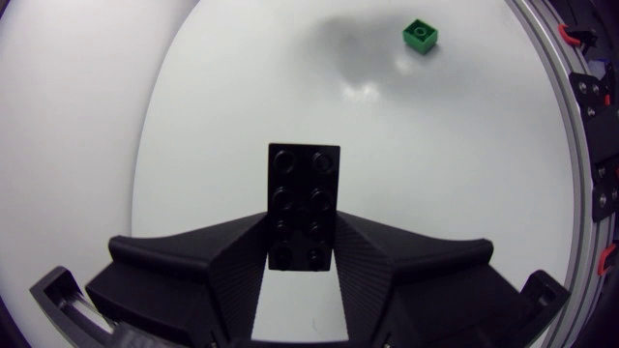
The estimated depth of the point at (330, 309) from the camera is 19.4 cm.
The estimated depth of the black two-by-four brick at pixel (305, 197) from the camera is 9.9 cm.
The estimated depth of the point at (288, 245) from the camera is 9.8 cm.
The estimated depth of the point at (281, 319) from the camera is 21.5 cm.
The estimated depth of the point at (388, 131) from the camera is 21.0 cm.
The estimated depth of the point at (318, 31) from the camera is 28.5 cm.
